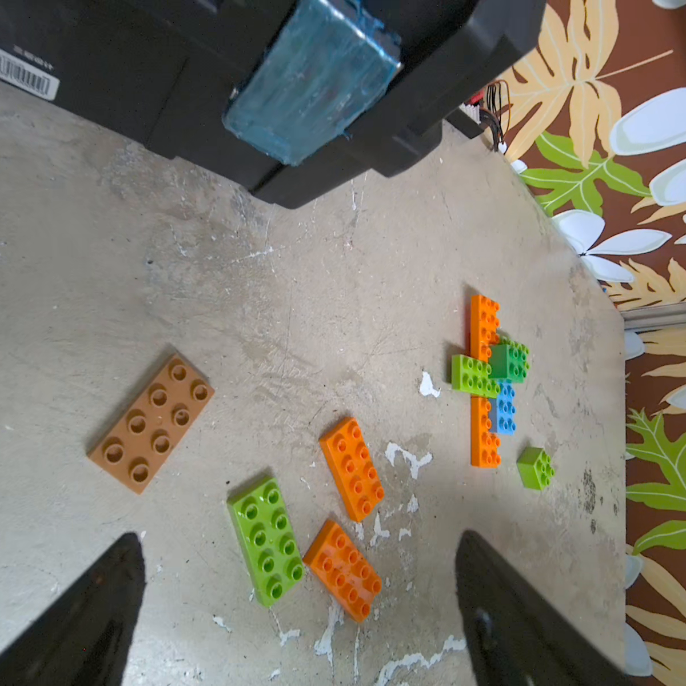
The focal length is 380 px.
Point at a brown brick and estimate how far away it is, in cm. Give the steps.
Position in the image: (152, 424)
Edge pixels: (129, 402), (178, 443)
Size in pixels = √((178 − 129)² + (443 − 402)²) = 64 px
Physical size ≈ 3.3 cm
Depth = focal length × physical size / size in pixels = 380 × 3.3 / 64 = 19.6 cm
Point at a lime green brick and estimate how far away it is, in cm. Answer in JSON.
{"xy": [267, 541], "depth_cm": 23.1}
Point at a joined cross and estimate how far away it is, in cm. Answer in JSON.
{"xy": [487, 381], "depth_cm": 37.4}
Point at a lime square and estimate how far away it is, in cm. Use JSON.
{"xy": [535, 467], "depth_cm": 42.3}
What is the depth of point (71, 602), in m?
0.071
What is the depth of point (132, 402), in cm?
20.5
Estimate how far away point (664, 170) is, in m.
0.509
